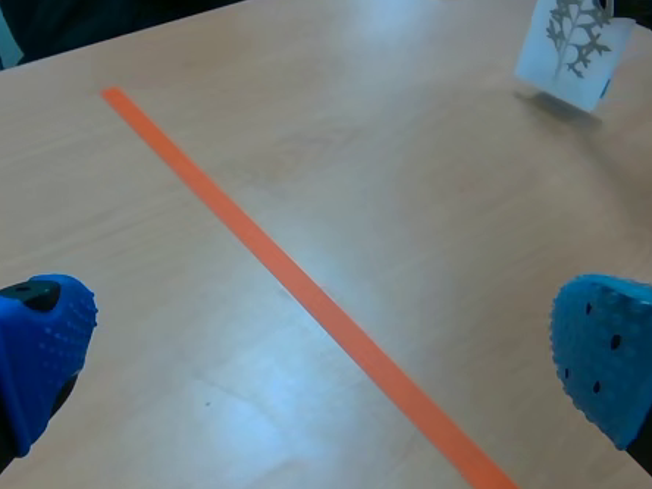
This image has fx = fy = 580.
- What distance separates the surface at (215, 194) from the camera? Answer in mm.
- Roughly 445 millimetres.
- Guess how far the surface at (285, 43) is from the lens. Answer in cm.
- Its depth is about 60.2 centimetres.
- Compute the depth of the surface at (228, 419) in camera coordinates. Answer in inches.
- I'd estimate 12.6 inches.
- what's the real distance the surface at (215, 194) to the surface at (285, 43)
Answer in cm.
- It's about 23.5 centimetres.
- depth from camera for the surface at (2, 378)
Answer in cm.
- Approximately 8.3 centimetres.
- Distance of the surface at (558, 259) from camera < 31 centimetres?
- No
